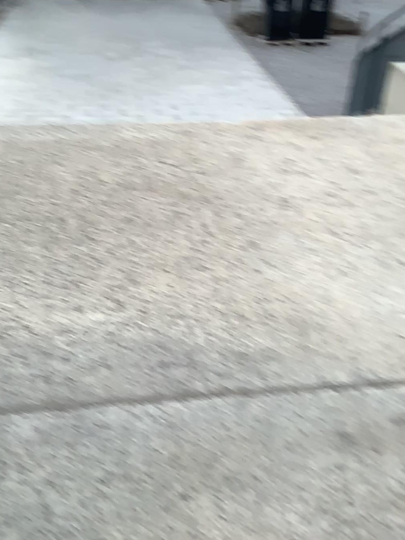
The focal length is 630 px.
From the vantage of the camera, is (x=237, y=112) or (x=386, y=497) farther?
(x=237, y=112)

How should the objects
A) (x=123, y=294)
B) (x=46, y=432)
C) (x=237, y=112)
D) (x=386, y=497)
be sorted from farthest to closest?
(x=237, y=112)
(x=123, y=294)
(x=46, y=432)
(x=386, y=497)

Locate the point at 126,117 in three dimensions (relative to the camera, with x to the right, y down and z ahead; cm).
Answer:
(-48, -97, 397)

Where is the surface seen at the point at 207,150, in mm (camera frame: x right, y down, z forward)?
(30, -685, 3614)

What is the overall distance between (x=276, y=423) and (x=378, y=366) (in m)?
0.44

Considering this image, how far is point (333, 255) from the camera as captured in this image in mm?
2693

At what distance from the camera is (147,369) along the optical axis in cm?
207

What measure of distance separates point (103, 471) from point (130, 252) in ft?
3.63

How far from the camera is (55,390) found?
1976 millimetres

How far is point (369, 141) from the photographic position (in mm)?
3790

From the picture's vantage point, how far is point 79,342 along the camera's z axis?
2.16m

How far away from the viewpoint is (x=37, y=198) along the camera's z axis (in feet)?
9.96

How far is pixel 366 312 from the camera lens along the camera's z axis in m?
2.36

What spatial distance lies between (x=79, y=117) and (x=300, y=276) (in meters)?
2.06

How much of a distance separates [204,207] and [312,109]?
5.71 feet

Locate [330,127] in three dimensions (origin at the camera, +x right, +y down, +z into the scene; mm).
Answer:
(804, -899, 3961)

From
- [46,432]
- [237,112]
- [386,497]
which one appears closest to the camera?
[386,497]

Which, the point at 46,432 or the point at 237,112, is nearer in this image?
the point at 46,432

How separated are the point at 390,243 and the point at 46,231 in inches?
59.4

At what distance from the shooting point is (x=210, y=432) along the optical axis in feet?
6.12

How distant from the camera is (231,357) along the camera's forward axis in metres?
2.14

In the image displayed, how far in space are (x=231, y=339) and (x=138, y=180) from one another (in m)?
1.33
